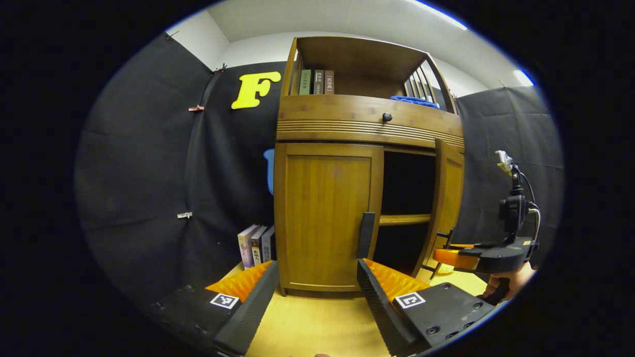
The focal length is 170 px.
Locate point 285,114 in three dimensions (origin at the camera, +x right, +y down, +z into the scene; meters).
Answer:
(-0.085, -0.192, 0.401)

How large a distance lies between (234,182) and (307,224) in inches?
24.45

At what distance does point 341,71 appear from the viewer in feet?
2.418

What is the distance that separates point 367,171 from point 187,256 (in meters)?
1.141

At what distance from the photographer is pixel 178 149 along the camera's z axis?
2.199 feet

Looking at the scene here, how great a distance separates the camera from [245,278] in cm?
9.9

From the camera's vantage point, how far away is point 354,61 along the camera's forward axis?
0.619 meters

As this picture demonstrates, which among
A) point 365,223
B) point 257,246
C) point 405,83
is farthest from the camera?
point 405,83

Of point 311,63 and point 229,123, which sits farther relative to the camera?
point 229,123

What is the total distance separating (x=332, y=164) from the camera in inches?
15.92

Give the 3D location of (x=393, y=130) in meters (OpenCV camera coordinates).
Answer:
(0.198, -0.142, 0.381)

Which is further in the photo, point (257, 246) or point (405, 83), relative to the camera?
point (405, 83)

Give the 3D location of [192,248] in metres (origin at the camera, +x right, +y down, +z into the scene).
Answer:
(-0.805, 0.495, 0.732)

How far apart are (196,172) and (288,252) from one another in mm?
781

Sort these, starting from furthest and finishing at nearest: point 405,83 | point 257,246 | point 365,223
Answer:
point 405,83, point 257,246, point 365,223

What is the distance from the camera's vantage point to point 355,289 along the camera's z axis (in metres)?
0.430

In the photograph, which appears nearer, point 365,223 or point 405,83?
point 365,223

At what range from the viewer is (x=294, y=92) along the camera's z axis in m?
0.562

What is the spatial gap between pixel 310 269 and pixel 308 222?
7.41 inches

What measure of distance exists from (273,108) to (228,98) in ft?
1.088

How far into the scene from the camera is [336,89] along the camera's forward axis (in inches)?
30.52

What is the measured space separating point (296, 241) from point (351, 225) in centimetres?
15.9

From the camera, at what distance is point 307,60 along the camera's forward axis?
63.5 cm
